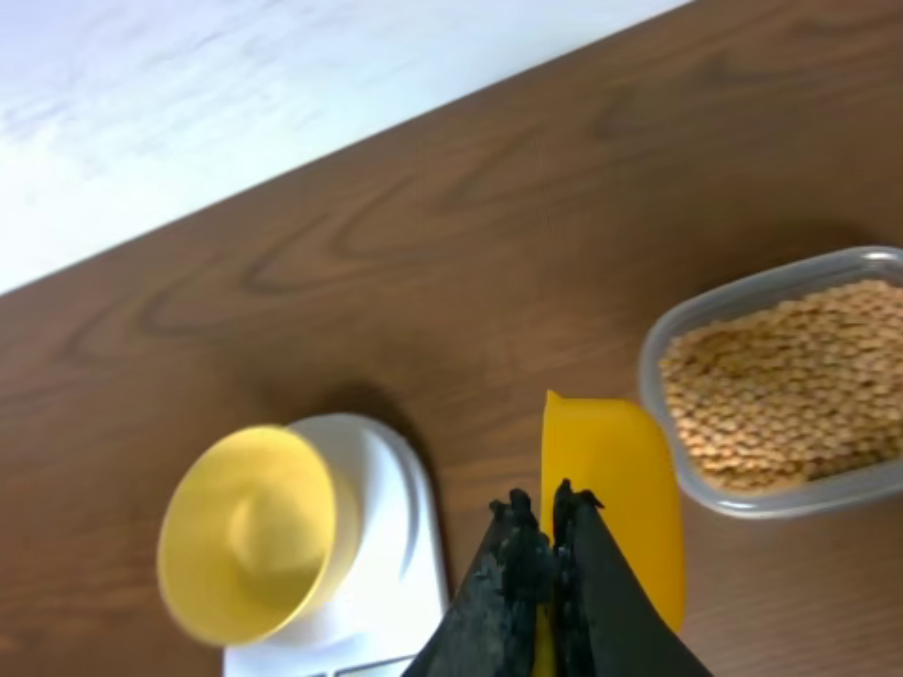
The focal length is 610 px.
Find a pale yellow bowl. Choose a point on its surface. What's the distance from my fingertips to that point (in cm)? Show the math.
Where the fingertips would meet: pixel (526, 559), depth ≈ 9.5 cm
Pale yellow bowl: pixel (247, 574), depth ≈ 37.7 cm
Forward = object depth - fingertip depth = 37.7 - 9.5 = 28.2 cm
Right of the fingertips ≈ -17.4 cm
Down from the fingertips ≈ 11.4 cm
Total distance = √(forward² + right² + down²) = √(28.2² + (-17.4)² + 11.4²) = 35.0 cm
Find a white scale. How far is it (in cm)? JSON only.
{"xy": [360, 638], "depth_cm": 36.5}
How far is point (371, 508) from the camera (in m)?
0.37
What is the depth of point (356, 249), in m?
0.51
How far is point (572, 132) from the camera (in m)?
0.49
